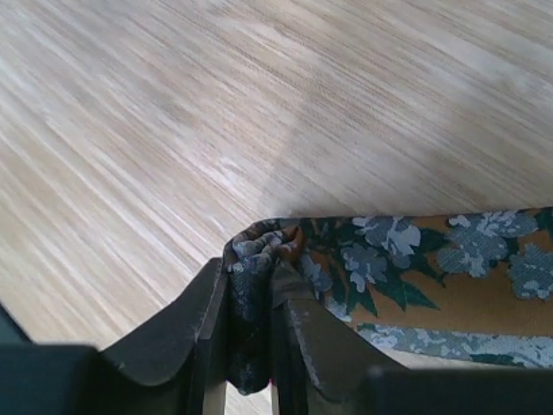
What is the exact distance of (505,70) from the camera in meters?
0.130

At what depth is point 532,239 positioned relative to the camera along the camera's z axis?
121mm

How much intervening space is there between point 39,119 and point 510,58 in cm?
20.6

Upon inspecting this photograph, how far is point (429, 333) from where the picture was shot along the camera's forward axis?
0.469 feet

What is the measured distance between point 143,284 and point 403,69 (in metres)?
0.142

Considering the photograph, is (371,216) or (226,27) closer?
(371,216)

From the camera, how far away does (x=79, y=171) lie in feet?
0.777

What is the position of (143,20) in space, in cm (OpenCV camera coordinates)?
(-5.0, -7.0, 19.6)

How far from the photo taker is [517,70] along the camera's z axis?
0.422 ft

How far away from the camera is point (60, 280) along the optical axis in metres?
0.265

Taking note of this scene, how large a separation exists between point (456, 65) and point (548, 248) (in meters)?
0.051

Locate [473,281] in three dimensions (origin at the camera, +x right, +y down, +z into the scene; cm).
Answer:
(4.8, 1.8, 13.1)

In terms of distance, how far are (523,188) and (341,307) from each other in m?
0.059

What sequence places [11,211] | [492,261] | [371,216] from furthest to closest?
[11,211], [371,216], [492,261]

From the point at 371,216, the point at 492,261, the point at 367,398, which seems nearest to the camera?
the point at 367,398

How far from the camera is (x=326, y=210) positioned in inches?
6.57

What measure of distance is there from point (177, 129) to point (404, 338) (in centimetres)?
10.9

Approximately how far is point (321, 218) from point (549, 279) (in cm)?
6.7

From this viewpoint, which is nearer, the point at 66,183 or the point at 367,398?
the point at 367,398

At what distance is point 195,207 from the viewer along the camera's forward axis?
7.85 inches

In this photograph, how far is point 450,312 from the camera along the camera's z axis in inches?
5.36

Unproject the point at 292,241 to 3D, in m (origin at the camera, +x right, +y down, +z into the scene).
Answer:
(0.005, 0.010, 0.157)
